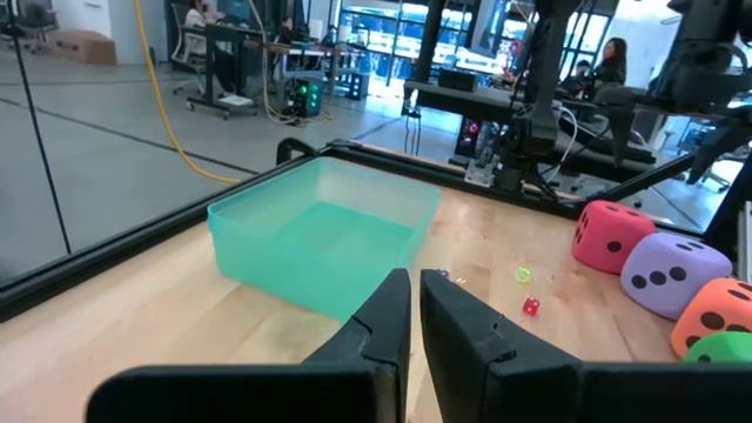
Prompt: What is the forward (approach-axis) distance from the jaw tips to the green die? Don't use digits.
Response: five inches

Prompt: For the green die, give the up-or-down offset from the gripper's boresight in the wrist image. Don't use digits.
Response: down five inches

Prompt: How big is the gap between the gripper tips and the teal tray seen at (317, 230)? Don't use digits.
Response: sixteen inches

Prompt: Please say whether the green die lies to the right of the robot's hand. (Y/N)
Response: Y

